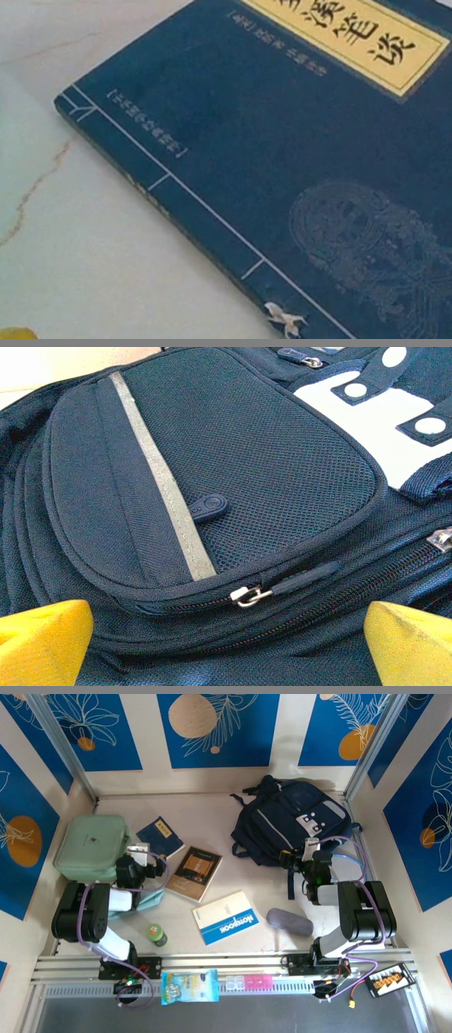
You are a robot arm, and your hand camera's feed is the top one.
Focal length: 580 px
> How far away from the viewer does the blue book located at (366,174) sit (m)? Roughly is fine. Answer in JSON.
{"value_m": 0.19}
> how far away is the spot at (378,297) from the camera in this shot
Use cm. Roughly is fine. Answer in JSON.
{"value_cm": 16}
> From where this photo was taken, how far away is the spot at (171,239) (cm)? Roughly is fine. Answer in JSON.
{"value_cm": 20}
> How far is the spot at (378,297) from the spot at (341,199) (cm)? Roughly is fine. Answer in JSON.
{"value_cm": 3}
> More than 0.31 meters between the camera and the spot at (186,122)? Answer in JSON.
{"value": false}
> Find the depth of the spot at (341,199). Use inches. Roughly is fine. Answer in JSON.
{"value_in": 7}
